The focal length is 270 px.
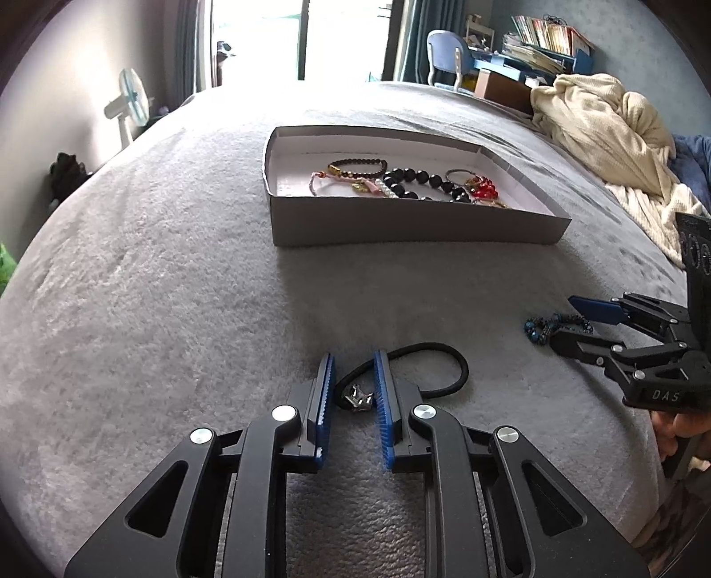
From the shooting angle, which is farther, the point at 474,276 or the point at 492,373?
the point at 474,276

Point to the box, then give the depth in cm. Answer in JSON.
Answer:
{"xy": [400, 222], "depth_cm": 17.7}

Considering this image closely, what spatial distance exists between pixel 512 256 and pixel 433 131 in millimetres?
374

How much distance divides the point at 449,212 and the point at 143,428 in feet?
0.71

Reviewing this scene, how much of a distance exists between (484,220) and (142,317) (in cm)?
24.3

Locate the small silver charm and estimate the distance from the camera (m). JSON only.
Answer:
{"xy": [358, 396], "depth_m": 0.109}

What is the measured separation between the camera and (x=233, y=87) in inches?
26.94

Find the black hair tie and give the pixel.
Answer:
(445, 356)

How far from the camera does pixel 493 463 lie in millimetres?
60

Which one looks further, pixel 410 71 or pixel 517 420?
pixel 410 71

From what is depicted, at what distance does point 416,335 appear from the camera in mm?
140

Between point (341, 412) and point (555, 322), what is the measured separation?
0.15 meters

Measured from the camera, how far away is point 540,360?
134 mm

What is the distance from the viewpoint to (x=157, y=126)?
41.0cm

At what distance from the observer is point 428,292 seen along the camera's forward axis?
0.16 meters

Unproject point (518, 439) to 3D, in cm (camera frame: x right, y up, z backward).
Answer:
(4.6, -4.1, -5.9)

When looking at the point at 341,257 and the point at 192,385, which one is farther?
the point at 341,257

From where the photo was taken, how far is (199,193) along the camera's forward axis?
0.715 feet

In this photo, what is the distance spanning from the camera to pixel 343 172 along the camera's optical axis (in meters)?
0.25

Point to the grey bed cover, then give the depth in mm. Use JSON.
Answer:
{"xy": [156, 285], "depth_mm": 139}

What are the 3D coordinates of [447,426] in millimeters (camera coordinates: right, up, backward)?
(26, -38, -69)
